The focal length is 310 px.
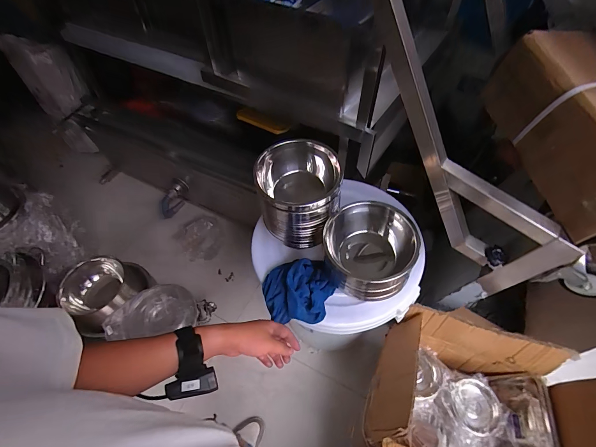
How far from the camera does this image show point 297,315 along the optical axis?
81.0 cm

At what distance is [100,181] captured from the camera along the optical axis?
6.279 ft

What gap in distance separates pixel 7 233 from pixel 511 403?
189.0cm

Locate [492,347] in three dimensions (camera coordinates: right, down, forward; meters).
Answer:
(0.584, 0.374, 0.916)

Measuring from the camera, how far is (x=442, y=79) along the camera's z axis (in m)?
1.560

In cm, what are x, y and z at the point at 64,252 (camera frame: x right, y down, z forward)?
(-106.5, 13.3, 139.3)

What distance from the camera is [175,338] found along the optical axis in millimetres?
448

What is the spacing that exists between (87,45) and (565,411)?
7.565 ft

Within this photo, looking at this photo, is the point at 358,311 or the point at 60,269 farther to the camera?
the point at 60,269

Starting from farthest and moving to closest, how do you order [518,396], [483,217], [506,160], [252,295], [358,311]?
1. [252,295]
2. [483,217]
3. [506,160]
4. [518,396]
5. [358,311]

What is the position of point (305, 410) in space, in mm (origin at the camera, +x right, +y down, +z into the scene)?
(30, 750, 1219)

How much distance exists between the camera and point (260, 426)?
1129 mm

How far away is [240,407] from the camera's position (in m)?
1.257

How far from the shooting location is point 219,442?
368 millimetres

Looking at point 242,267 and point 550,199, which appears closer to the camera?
point 550,199

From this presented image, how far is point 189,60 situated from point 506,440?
182.5 centimetres

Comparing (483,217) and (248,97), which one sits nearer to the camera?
(248,97)

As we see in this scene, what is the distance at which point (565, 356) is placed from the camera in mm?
821

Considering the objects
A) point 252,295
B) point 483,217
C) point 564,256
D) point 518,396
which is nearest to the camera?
point 564,256

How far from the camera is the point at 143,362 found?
0.416 meters

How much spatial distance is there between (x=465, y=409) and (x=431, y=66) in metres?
1.436

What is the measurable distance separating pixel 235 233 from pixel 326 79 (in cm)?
89.7

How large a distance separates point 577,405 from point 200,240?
1594mm
